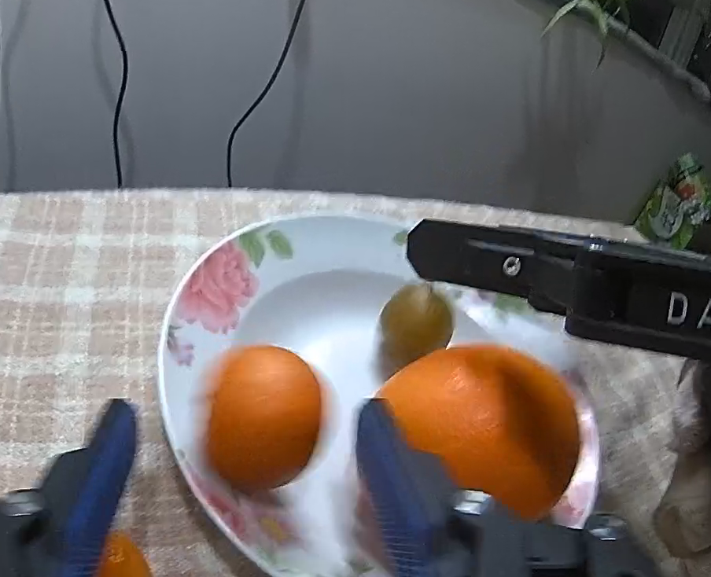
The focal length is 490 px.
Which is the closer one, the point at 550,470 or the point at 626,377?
the point at 550,470

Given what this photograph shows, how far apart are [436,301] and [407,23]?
328 millimetres

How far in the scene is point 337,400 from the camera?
0.183 metres

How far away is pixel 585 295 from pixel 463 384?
0.155 feet

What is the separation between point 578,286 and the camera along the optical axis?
97 millimetres

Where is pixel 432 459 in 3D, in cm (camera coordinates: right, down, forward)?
(1.6, 3.3, 9.1)

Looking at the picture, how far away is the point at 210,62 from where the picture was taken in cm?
36.9

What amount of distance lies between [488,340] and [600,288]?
0.126 metres

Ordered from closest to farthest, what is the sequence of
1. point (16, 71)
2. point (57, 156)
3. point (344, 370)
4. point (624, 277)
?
1. point (624, 277)
2. point (344, 370)
3. point (16, 71)
4. point (57, 156)

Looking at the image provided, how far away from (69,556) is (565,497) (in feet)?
0.528

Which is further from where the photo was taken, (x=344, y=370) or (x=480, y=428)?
(x=344, y=370)

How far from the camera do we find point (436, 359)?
143 mm

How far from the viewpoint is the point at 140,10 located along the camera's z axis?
1.027 feet

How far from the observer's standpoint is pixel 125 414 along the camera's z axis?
0.100 metres

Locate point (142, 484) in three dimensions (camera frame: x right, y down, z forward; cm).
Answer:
(-6.7, 6.5, 13.7)

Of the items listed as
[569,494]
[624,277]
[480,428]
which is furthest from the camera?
[569,494]

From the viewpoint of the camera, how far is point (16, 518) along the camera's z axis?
0.194 ft

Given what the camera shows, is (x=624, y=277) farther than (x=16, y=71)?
No

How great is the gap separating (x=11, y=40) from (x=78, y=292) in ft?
0.898

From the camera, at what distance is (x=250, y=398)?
0.332 ft

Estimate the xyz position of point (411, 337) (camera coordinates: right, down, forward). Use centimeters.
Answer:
(2.3, 2.0, 19.5)

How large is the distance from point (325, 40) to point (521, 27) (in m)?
0.225

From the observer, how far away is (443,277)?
0.487 feet
